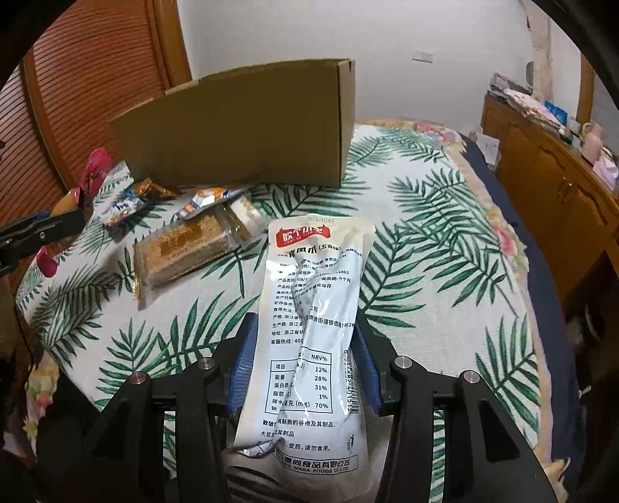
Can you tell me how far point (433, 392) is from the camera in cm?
6.2

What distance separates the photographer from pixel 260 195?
23.4 cm

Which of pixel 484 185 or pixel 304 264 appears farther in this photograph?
pixel 484 185

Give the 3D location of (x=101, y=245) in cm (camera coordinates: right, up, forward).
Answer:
(-24.9, 1.4, 21.8)

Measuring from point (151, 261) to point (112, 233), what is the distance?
0.144 m

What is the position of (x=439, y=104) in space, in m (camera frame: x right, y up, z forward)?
(1.129, 1.255, 1.434)

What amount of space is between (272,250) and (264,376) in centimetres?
8.4

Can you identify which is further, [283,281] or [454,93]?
[454,93]

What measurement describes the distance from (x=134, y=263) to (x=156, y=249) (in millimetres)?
27

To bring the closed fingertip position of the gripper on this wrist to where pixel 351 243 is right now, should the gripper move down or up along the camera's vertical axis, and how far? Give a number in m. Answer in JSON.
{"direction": "up", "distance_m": 0.044}

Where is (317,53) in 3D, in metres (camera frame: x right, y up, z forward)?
(0.117, 1.568, 1.344)

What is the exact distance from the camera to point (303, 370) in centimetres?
8.6

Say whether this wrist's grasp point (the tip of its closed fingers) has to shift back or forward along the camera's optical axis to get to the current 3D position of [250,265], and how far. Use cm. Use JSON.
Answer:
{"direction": "forward", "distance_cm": 4.7}

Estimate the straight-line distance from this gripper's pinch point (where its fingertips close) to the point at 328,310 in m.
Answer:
0.029

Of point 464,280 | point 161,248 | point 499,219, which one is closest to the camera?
point 464,280

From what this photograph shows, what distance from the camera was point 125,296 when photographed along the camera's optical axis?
0.163m

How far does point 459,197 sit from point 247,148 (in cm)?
22.9

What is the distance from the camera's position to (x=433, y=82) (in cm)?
130.3

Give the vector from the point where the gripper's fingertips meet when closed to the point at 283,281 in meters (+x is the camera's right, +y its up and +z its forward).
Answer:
(-0.012, 0.022, 0.004)

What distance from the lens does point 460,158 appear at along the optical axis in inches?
31.97

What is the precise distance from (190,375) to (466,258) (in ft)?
0.647

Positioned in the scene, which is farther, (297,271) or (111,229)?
(111,229)

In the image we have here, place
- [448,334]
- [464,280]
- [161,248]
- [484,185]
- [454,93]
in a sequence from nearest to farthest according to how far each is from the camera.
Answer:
[448,334]
[464,280]
[161,248]
[484,185]
[454,93]

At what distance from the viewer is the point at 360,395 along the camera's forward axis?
8.3cm

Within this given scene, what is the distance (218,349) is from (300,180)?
18.9cm

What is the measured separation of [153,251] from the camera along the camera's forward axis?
0.552 ft

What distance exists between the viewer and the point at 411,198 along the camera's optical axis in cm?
21.3
